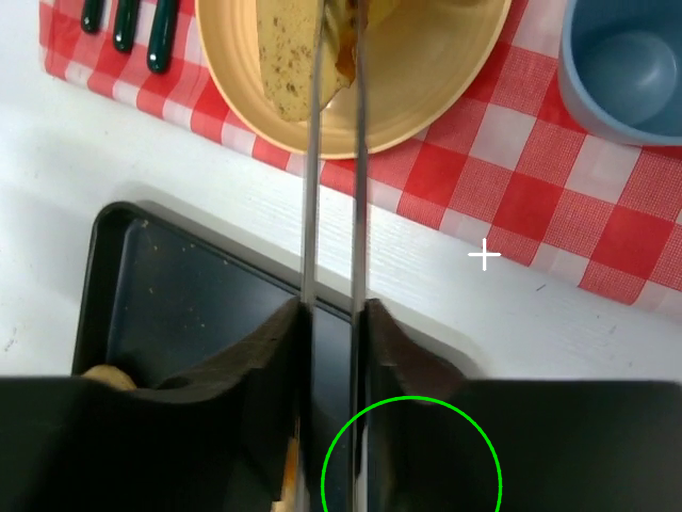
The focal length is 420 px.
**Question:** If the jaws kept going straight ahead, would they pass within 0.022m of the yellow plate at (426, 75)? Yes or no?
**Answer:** no

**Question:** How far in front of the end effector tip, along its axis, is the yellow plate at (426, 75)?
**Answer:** 0.157m

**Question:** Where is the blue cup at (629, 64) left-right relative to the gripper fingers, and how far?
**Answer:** right 0.152m

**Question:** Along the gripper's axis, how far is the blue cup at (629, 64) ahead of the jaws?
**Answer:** 0.136m

